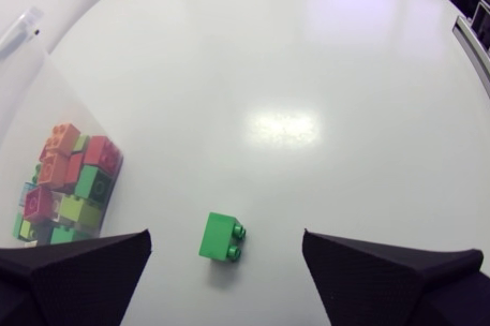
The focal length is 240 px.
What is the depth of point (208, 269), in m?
0.184
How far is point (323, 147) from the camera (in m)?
0.202
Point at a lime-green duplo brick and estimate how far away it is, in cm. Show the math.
Pixel: (225, 231)
Edges: (218, 260), (228, 216)
Apparent span = sqrt((228 - 218)**2 + (260 - 216)**2) = 45 px
Physical span ~ 3.1 cm
Depth = focal length * physical span / apparent span = 240 * 3.1 / 45 = 16.5 cm
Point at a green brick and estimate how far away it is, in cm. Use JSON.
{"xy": [93, 183], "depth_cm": 20.2}
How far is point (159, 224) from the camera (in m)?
0.208
